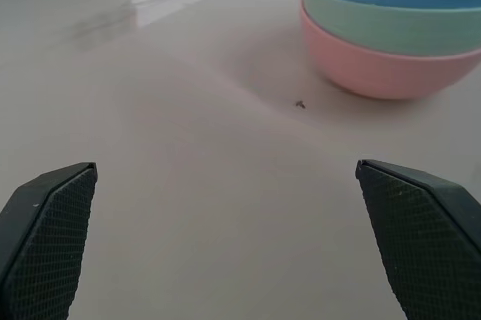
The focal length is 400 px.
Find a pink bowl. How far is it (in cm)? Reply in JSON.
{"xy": [380, 71], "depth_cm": 24.5}
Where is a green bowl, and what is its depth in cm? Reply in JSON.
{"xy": [400, 24], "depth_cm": 22.1}
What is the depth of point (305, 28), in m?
0.273
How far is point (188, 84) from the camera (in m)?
0.311
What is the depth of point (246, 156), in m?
0.251
